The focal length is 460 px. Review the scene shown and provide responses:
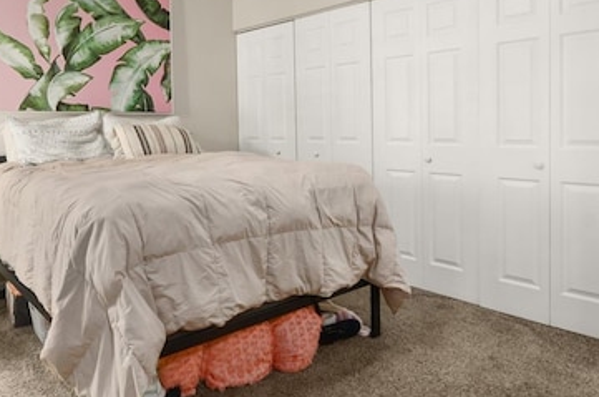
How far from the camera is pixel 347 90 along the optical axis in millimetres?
3589

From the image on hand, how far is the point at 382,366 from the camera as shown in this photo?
2284 mm

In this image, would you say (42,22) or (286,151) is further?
(286,151)

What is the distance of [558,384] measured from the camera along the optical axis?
222cm

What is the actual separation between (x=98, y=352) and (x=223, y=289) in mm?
477

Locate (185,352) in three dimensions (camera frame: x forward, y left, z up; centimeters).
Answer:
(191, 47, -61)

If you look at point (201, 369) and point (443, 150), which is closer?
point (201, 369)

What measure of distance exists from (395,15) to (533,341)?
214 cm

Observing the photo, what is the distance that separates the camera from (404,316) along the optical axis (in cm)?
287

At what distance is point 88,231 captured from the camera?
4.81 ft

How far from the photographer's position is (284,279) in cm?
201

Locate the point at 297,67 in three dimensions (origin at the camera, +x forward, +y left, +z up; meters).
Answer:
(3.91, 0.03, 1.14)

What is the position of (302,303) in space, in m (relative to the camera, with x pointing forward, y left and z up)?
(2.15, 0.00, -0.45)

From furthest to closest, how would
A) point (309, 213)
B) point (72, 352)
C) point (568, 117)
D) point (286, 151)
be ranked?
1. point (286, 151)
2. point (568, 117)
3. point (309, 213)
4. point (72, 352)

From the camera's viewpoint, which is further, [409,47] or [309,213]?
[409,47]

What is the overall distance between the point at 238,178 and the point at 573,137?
185 centimetres

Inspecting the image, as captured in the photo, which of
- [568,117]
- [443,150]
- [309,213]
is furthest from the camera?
[443,150]

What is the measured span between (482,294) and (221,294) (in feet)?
6.42

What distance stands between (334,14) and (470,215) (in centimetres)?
180

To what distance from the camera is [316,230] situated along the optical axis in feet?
7.01

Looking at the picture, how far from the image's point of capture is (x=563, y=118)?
8.75 ft

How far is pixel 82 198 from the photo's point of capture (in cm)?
159

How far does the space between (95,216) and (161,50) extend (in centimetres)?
273
